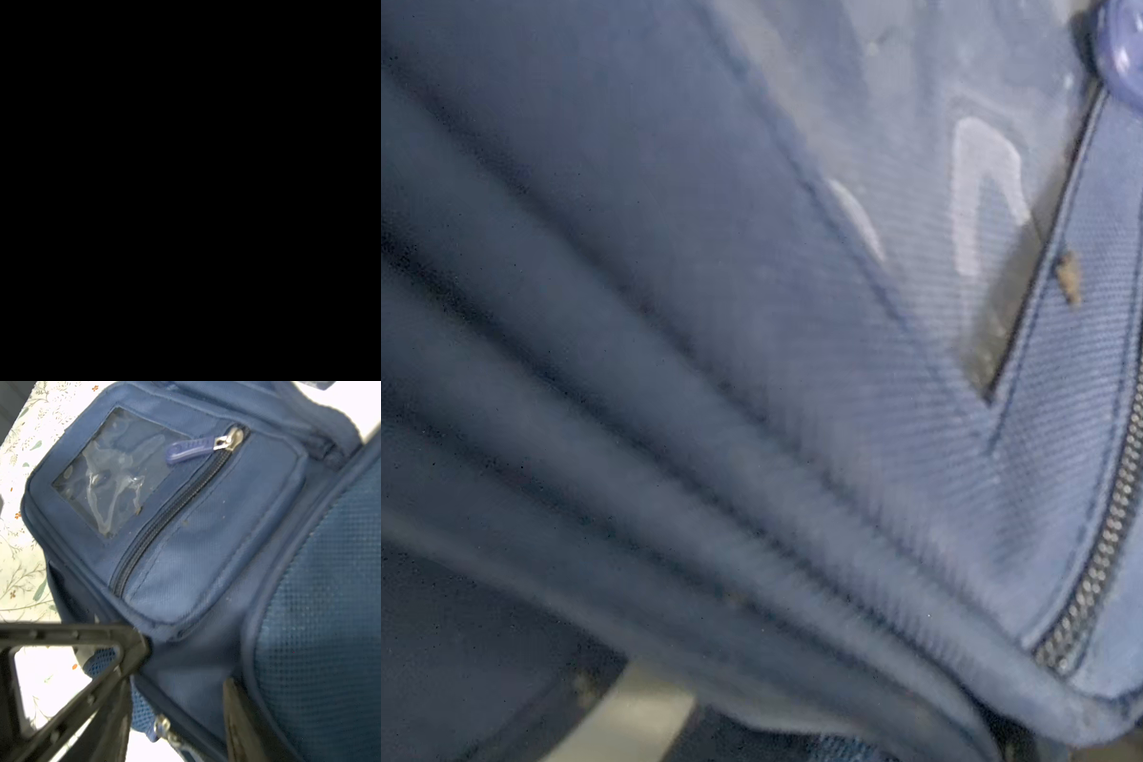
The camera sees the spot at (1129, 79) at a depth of ten centimetres.
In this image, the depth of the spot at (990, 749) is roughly eight centimetres.
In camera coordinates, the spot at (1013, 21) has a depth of eight centimetres.
